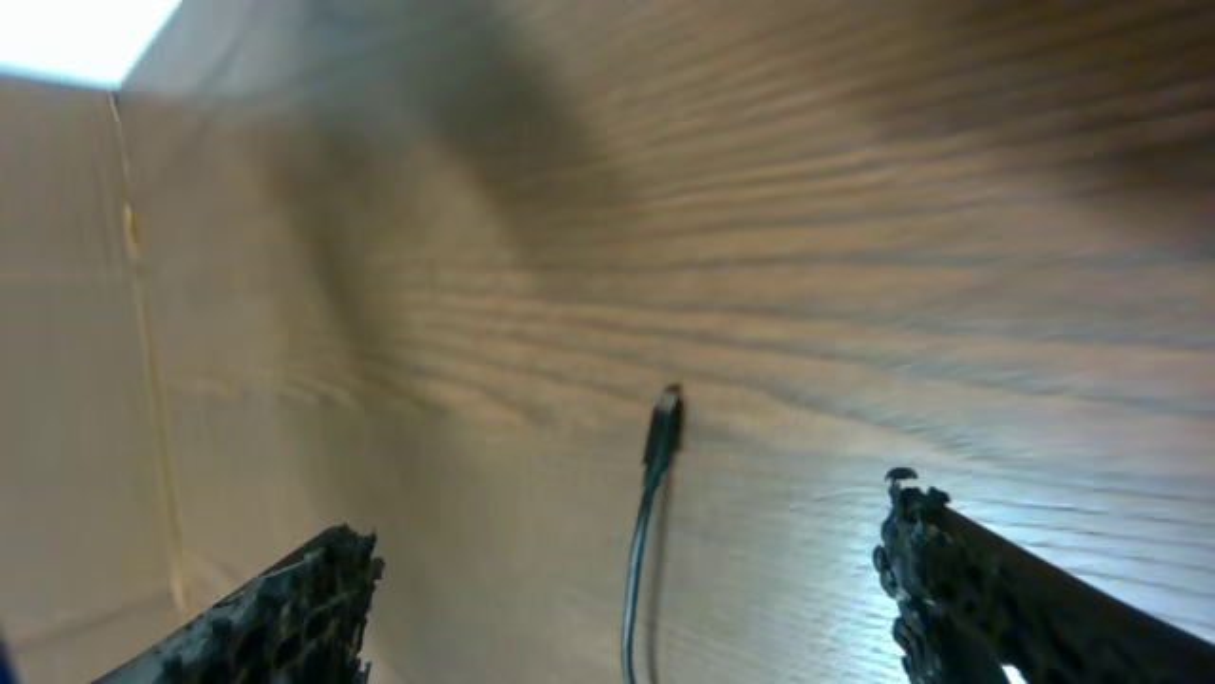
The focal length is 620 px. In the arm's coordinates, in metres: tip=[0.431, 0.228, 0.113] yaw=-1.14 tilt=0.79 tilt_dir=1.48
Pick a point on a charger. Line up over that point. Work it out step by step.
Charger: pixel (648, 498)
Where the gripper would land: (866, 437)
Gap right in the picture ≈ -0.080 m
Gap up in the picture ≈ -0.036 m
Picture right, in the arm's axes = (cos(yaw), sin(yaw)) = (cos(-1.14), sin(-1.14)) = (0.418, -0.909)
Picture up, in the arm's axes = (-sin(yaw), cos(yaw)) = (0.909, 0.418)
Move = gap right × picture right + gap up × picture up = -0.080 × (0.418, -0.909) + (-0.036) × (0.909, 0.418) = (-0.066, 0.058) m
New position = tip + move = (0.431, 0.228) + (-0.066, 0.058) = (0.365, 0.286) m
Length of the move = √((-0.066)² + 0.058²) = 0.088 m
Lined up already (within 0.02 m)? 0.088 ≥ 0.02, so no
